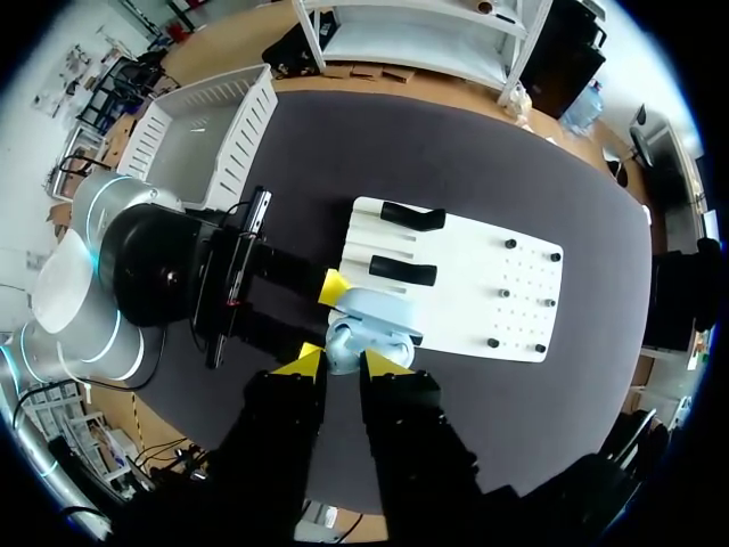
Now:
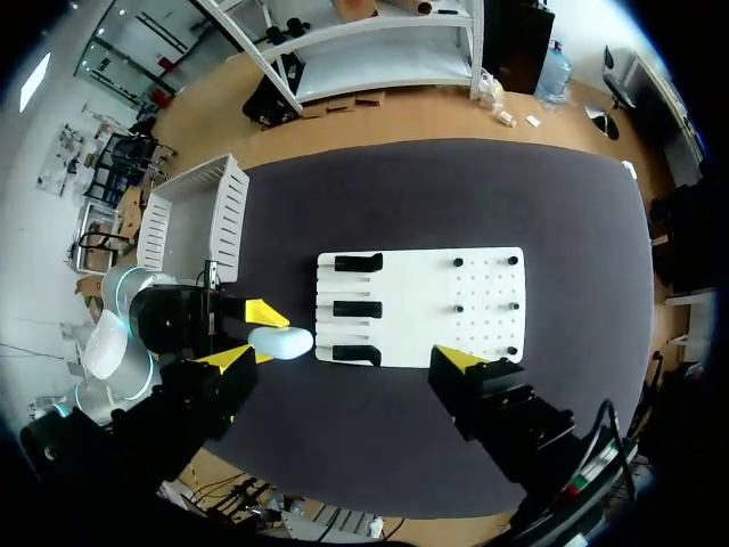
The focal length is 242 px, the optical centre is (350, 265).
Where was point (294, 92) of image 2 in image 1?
[322, 48]
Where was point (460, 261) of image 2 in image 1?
[513, 243]
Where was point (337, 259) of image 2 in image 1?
[386, 206]
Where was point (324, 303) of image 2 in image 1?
[353, 257]
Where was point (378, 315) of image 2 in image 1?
[430, 281]
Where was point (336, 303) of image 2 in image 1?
[376, 259]
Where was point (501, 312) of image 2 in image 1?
[538, 307]
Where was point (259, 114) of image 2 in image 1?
[278, 62]
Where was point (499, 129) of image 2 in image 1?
hidden
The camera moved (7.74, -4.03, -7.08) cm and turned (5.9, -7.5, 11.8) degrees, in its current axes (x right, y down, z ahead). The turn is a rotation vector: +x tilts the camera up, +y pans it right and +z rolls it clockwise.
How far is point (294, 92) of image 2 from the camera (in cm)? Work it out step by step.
Same point in image 1: (322, 48)
Lens distortion: too large to triangulate
Depth by eye: about 124.7 cm
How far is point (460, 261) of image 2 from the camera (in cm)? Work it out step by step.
Same point in image 1: (513, 243)
Lens distortion: too large to triangulate
Depth by eye: about 28.8 cm
